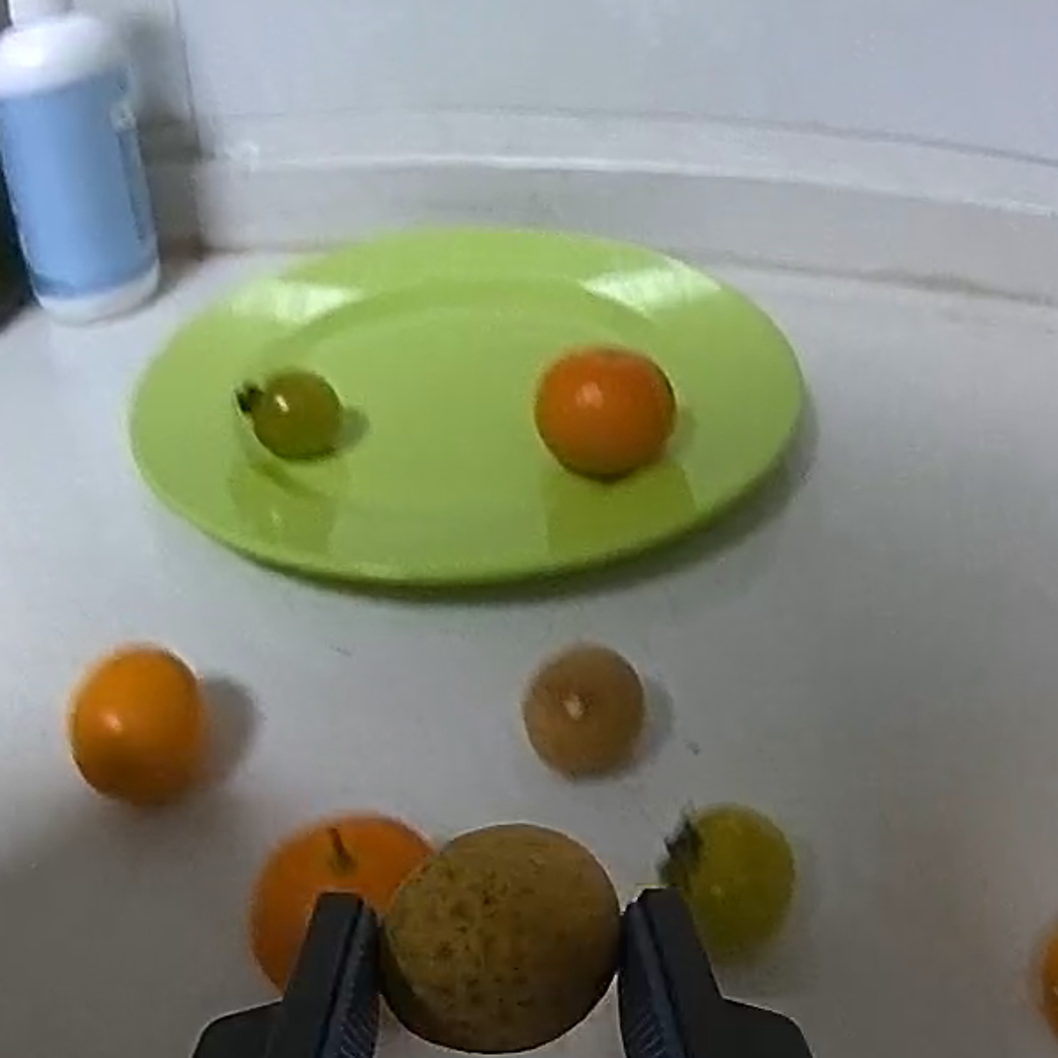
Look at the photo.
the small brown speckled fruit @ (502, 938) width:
1.0 inches
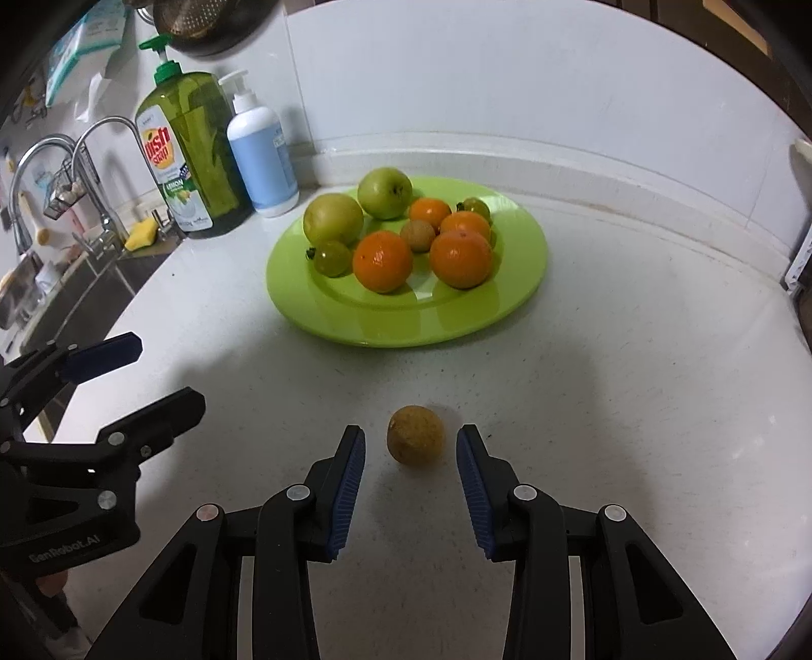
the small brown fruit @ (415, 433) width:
1.1 inches
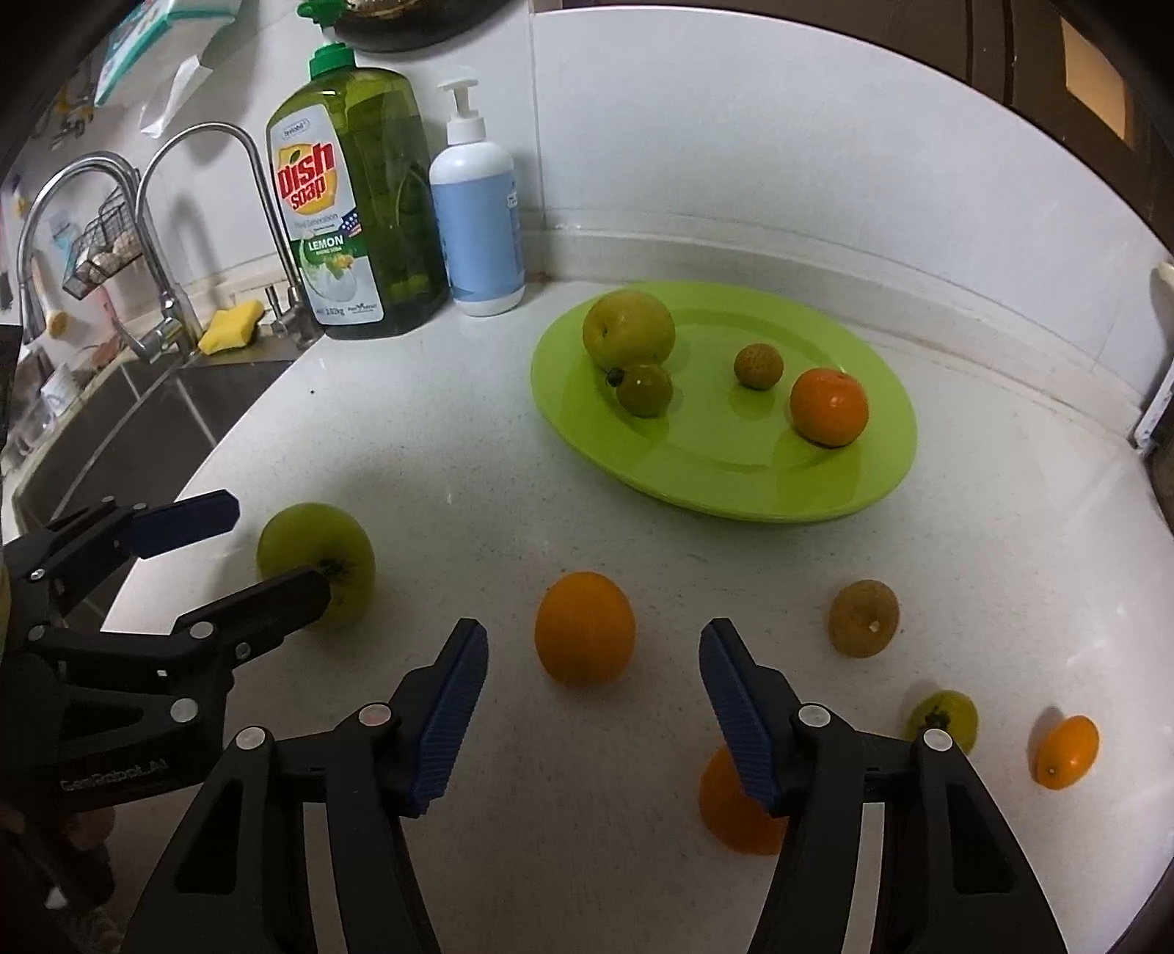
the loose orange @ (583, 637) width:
1.3 inches
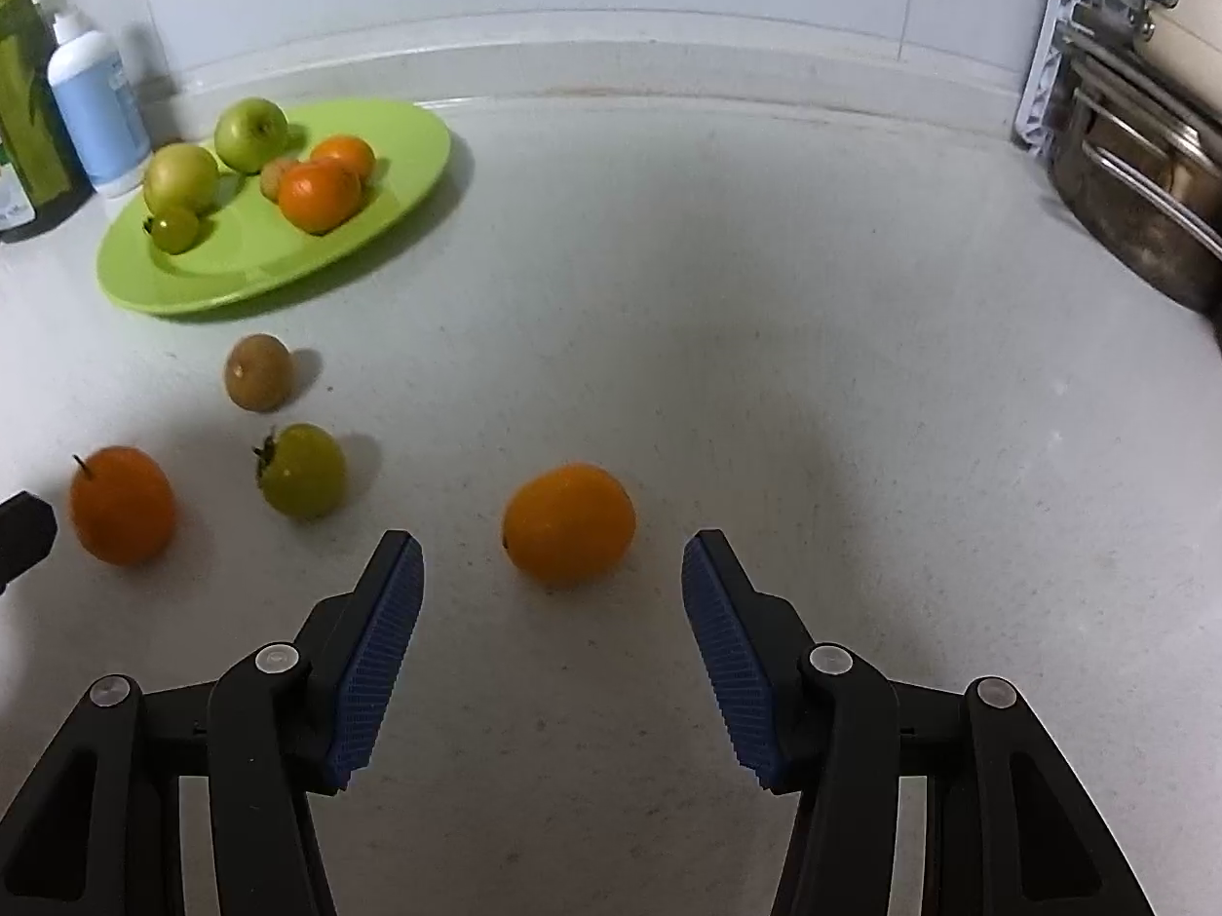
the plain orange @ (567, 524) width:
1.4 inches
